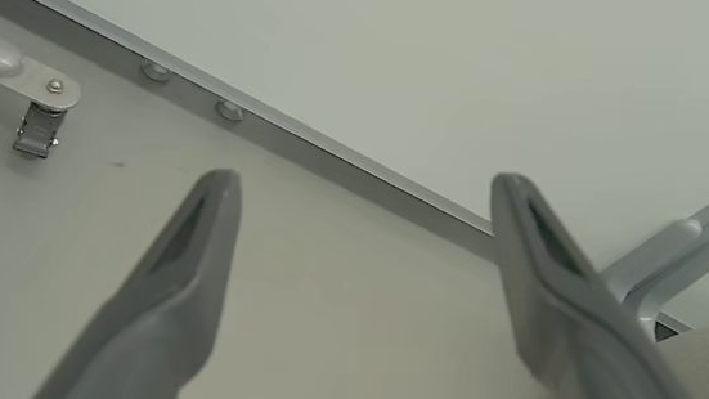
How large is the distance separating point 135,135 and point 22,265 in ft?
0.668

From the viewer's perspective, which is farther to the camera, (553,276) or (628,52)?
(628,52)

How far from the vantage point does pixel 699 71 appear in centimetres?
65.4

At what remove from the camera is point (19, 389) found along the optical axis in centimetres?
49.1

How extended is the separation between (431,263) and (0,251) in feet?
1.667

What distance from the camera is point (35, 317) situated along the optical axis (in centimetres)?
52.7

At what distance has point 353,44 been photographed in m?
0.657

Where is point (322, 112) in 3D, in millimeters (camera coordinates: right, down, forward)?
(-35, -102, 726)

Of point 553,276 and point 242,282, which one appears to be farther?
point 242,282

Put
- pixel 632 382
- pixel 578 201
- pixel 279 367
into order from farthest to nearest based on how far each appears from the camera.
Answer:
pixel 578 201 → pixel 279 367 → pixel 632 382

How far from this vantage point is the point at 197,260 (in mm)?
82

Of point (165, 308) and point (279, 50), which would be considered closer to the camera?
point (165, 308)

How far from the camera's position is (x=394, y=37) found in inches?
25.55

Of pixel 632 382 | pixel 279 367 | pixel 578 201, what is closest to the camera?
pixel 632 382

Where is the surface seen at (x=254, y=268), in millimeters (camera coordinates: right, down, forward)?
(-105, 72, 677)

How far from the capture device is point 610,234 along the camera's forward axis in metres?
0.838

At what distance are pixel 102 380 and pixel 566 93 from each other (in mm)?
682

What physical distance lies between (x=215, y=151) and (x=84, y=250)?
212mm

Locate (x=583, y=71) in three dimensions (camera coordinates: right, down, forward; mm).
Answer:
(245, -137, 662)

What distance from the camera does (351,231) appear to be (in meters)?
0.796

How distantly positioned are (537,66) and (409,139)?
0.552 feet

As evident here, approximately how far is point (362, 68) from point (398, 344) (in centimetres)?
31.3

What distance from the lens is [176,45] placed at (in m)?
0.671
